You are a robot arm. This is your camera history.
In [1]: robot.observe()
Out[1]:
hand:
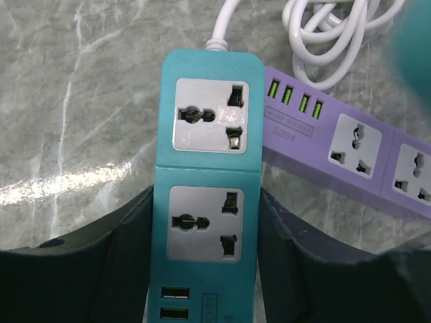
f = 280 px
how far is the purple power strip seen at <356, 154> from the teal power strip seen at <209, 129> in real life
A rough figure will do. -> 10 cm
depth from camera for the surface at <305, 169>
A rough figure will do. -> 17 cm
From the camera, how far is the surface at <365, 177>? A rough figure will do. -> 17 cm
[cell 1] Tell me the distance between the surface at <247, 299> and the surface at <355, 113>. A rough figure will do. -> 13 cm
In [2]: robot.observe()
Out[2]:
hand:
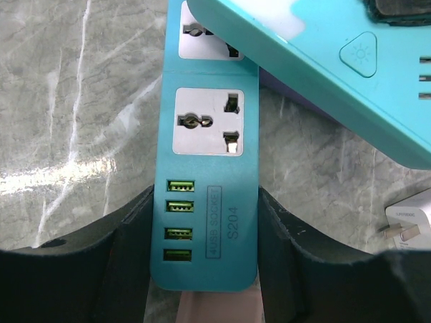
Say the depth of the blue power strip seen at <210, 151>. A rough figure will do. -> 13 cm
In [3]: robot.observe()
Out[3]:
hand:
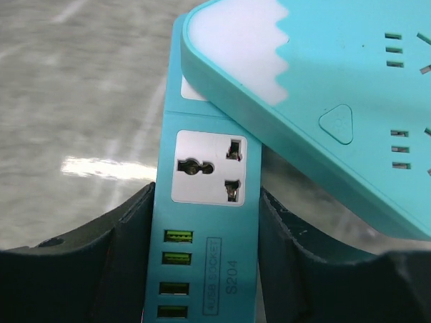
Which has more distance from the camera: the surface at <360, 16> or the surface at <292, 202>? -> The surface at <292, 202>
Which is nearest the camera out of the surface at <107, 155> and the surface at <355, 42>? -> The surface at <355, 42>
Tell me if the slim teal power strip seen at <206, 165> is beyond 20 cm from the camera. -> No
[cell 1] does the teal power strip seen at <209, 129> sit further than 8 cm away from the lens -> Yes
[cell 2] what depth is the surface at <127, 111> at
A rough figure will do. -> 16 cm
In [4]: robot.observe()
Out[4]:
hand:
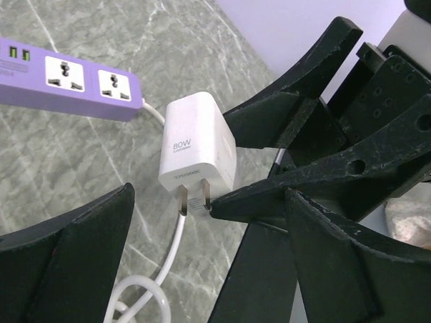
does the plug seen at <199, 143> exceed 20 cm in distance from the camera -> No
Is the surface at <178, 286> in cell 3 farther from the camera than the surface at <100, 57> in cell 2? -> No
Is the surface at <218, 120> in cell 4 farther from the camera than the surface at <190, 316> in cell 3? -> Yes
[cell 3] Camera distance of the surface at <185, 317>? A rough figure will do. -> 12 cm
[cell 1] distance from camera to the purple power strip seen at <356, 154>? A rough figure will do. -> 17 cm
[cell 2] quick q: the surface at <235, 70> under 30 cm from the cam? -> Yes
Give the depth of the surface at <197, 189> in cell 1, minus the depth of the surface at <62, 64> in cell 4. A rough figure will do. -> -15 cm
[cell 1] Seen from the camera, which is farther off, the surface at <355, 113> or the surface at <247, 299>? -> The surface at <355, 113>
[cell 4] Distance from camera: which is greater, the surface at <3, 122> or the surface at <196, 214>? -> The surface at <3, 122>
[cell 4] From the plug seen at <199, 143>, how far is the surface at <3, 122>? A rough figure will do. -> 21 cm
